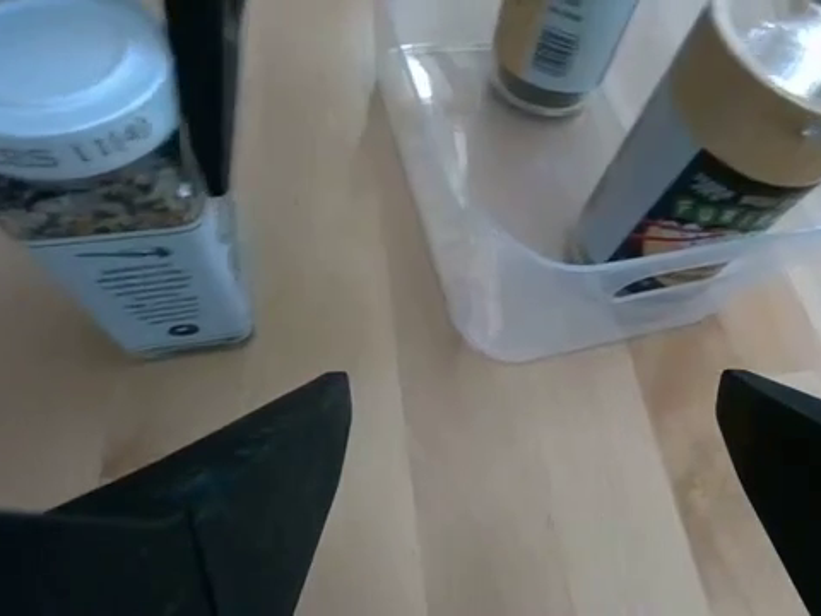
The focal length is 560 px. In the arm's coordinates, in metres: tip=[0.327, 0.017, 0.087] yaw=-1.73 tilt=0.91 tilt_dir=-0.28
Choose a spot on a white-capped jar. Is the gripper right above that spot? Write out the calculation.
White-capped jar: pixel (57, 101)
Spot straight below the gripper: (468, 506)
Error right in the image ~ -0.094 m
Error up in the image ~ 0.046 m
Image right, in the arm's axes = (cos(yaw), sin(yaw)) = (cos(-1.73), sin(-1.73)) = (-0.159, -0.987)
Image up, in the arm's axes = (-sin(yaw), cos(yaw)) = (0.987, -0.159)
Move = error right * image right + error up * image up = -0.094 * (-0.159, -0.987) + 0.046 * (0.987, -0.159) = (0.060, 0.085) m
Goal = tip + move = (0.327, 0.017) + (0.060, 0.085) = (0.387, 0.102) m
Distance to move = sqrt(0.060**2 + 0.085**2) = 0.104 m
Lined up (within 0.02 m)? 0.104 >= 0.02, so no
